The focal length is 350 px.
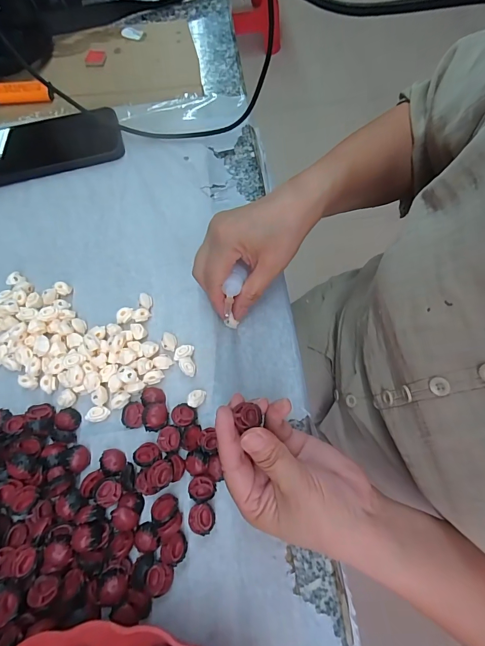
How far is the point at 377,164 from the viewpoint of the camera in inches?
12.55

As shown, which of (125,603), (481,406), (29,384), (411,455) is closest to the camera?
(481,406)

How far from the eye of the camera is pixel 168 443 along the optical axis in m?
0.273

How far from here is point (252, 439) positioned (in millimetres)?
215

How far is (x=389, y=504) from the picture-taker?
0.247 metres

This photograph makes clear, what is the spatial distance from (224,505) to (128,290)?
8.02 inches

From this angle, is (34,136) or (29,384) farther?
(34,136)

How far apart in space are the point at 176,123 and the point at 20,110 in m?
0.204

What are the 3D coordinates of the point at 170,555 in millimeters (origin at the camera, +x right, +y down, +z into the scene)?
(-50, 159, 243)

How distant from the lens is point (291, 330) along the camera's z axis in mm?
318

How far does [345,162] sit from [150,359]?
23.9 cm

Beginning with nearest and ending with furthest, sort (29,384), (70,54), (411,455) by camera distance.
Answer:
(411,455), (29,384), (70,54)

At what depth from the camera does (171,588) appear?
0.243m

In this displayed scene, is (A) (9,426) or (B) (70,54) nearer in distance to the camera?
(A) (9,426)

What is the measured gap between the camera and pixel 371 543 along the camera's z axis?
0.220m

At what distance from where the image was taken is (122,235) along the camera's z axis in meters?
0.354

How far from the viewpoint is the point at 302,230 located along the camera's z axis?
0.281m

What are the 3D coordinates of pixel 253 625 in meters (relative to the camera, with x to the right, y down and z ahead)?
(0.007, 0.198, 0.232)

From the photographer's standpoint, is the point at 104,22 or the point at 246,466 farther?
the point at 104,22

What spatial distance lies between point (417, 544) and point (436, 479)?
4.4 cm

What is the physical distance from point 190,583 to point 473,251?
283mm

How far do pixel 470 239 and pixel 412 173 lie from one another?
15.9cm

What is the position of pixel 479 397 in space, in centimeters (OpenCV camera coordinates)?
(13.9, 4.4, 20.5)
